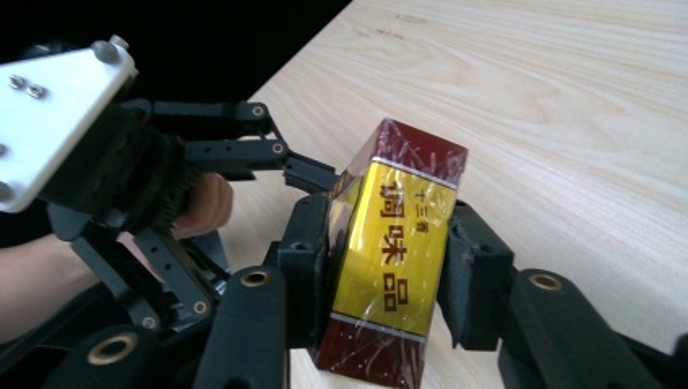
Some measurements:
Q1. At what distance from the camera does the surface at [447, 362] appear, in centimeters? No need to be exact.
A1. Approximately 17 cm.

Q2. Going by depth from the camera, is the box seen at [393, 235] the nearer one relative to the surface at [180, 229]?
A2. yes

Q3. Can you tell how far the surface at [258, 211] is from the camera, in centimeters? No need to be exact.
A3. Close to 33 cm.

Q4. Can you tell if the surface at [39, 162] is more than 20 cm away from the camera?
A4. no

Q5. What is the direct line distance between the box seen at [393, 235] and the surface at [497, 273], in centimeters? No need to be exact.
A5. That's roughly 2 cm.

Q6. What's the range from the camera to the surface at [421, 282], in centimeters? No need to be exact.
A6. About 8 cm from the camera.

